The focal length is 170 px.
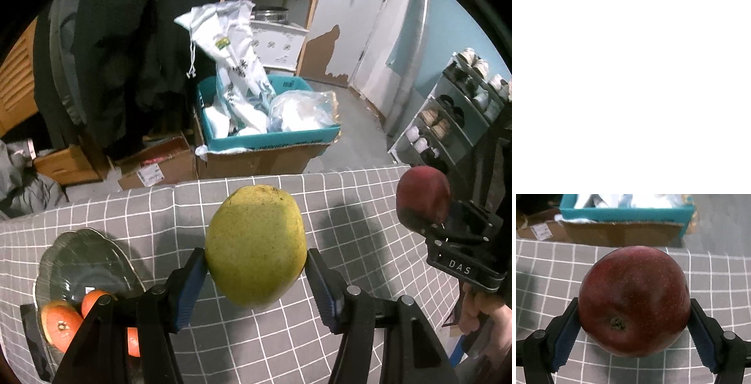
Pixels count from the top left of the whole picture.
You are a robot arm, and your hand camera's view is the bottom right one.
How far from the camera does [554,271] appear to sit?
0.277 m

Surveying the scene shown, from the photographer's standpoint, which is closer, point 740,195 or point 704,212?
point 704,212

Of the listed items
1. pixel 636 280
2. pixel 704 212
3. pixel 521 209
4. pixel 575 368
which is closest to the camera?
pixel 636 280

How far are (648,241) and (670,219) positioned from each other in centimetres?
10.6

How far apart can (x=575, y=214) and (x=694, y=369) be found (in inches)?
16.35

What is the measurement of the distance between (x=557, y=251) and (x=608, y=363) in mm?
207

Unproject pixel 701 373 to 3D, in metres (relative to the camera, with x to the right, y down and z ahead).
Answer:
(0.105, 0.140, 0.231)

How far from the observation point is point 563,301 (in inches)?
10.45

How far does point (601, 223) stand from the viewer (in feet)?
1.310

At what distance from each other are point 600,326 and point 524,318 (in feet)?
0.763

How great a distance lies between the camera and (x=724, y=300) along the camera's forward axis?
0.273 meters

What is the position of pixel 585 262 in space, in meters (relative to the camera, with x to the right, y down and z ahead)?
(-0.082, -0.044, 0.278)

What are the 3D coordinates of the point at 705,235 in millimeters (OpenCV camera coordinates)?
(383, -271, 803)

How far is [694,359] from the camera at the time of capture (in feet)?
0.795

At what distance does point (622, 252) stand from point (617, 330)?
4.1 centimetres

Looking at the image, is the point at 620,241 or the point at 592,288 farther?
the point at 620,241

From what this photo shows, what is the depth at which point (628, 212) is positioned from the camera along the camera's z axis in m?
0.375

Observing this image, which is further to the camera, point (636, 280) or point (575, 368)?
point (575, 368)

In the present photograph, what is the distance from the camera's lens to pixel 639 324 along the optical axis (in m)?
0.078

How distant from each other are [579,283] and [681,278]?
22.2cm

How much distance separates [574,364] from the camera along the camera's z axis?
23.3 cm

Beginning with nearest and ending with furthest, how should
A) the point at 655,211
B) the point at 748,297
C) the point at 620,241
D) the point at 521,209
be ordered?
the point at 748,297 < the point at 655,211 < the point at 620,241 < the point at 521,209

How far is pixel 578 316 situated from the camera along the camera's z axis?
100 millimetres
